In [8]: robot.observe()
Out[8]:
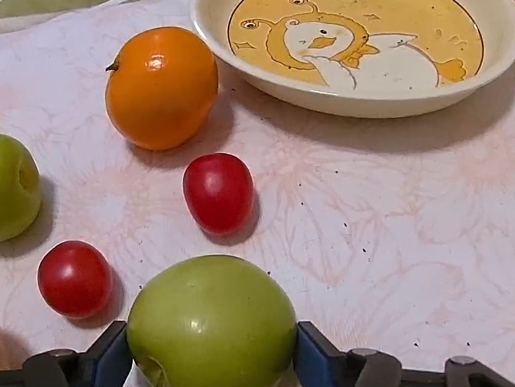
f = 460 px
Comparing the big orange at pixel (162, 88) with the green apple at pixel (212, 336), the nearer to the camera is the green apple.
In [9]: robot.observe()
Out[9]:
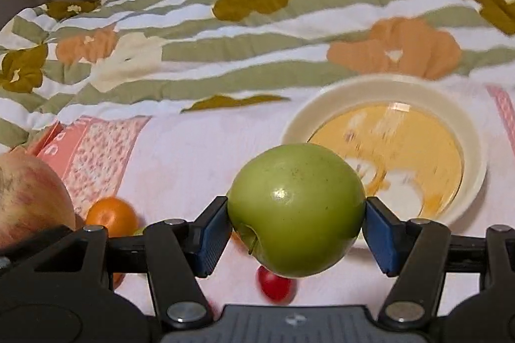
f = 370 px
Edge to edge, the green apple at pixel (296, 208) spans 46 mm.
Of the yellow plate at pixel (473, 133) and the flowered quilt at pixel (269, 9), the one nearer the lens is the yellow plate.
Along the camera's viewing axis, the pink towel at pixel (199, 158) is 417 mm out.
